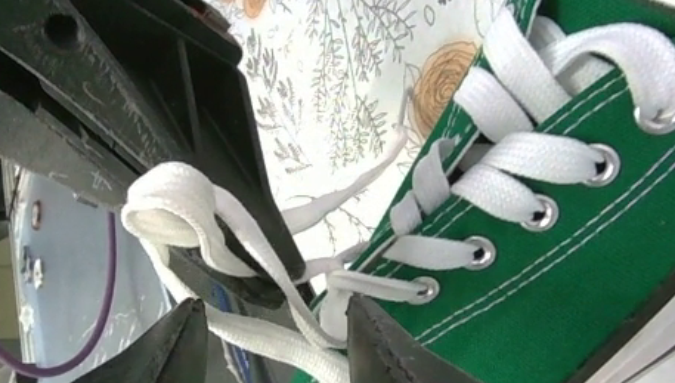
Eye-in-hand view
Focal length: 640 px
1. I want to know how far pixel (x=144, y=190) is from the camera. Use inches.
5.3in
2. Does pixel (x=463, y=43) lie farther from the camera than pixel (x=99, y=157)? (yes/no)
Yes
3. Please give distance of pixel (x=144, y=190) from pixel (x=87, y=42). Use inches.
1.6in
4. Is the distance from the camera to pixel (x=87, y=42) smaller than the distance from the camera to pixel (x=477, y=36)? (yes/no)
Yes
5. Tell me if pixel (x=575, y=46) is nearer to the camera than 3in. (yes/no)
No
6. Not the pixel distance, the real one: how far is pixel (x=463, y=43) from pixel (x=575, y=46), in inches?
3.8in
7. I need to know: is pixel (x=65, y=153) over 8.8in from the camera? (yes/no)
No
